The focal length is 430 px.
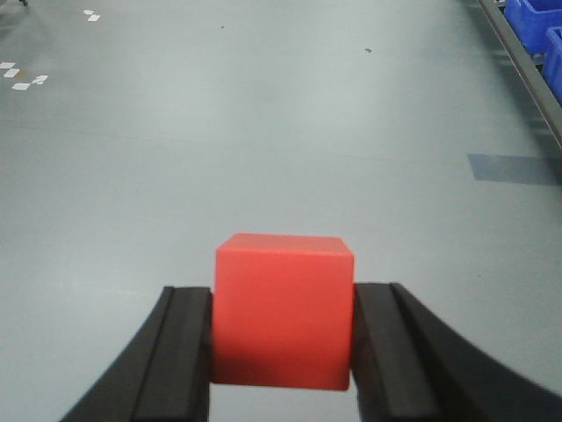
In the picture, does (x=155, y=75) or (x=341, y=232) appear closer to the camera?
(x=341, y=232)

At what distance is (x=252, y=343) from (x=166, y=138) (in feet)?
5.418

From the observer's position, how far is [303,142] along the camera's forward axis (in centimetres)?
164.5

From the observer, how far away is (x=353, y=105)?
1.800 metres

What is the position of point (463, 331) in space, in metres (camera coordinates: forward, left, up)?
(1.118, -0.471, -0.344)

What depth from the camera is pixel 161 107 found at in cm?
182.7

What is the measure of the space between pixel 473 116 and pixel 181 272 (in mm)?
1263

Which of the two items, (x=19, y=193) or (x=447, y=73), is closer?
(x=19, y=193)

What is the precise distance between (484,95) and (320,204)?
925mm

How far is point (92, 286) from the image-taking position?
4.083 feet

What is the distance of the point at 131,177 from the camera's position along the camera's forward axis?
1.541 metres

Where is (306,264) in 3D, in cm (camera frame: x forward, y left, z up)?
(11.0, -0.7, -1.7)

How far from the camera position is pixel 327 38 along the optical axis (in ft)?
7.203

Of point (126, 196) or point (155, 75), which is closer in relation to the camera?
point (126, 196)

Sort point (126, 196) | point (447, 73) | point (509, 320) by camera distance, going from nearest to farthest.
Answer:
point (509, 320)
point (126, 196)
point (447, 73)

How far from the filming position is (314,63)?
2032 mm

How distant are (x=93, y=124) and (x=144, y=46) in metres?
0.645

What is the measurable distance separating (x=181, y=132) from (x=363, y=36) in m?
1.097

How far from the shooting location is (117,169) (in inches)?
61.87

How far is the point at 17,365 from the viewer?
1.095 metres

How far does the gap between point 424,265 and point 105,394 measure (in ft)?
4.172

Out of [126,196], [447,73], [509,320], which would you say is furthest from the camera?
[447,73]

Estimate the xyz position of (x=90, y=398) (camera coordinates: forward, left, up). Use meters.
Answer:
(0.081, 0.035, -0.037)
